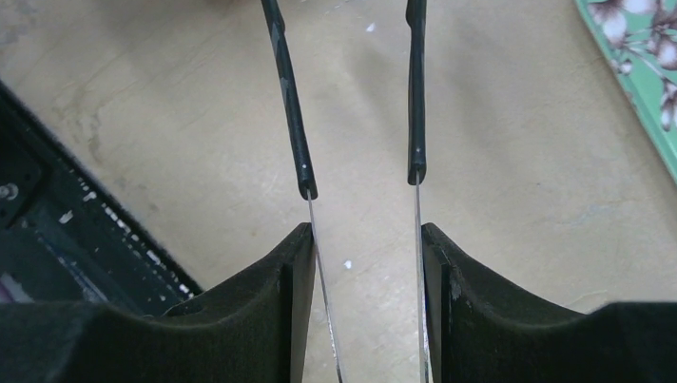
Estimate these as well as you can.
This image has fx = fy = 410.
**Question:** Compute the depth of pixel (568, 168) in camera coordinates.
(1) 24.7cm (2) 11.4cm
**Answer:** 1

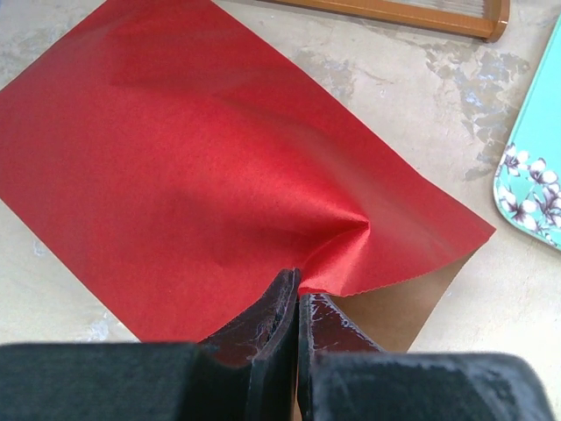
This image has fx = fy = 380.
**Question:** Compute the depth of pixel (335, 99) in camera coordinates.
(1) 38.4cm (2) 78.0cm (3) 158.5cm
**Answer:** 1

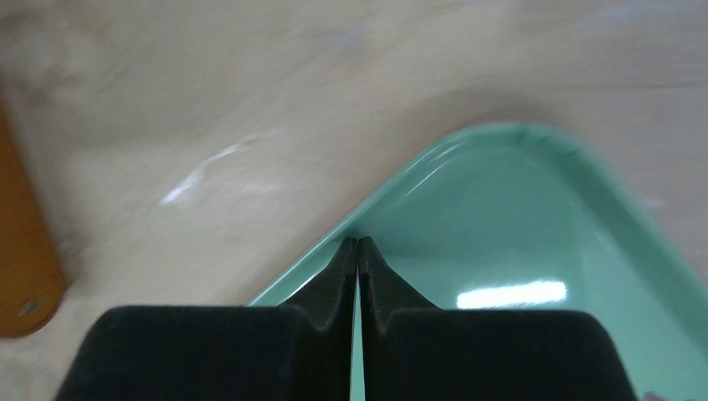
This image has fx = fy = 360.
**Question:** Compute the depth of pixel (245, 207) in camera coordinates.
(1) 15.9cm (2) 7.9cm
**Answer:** 1

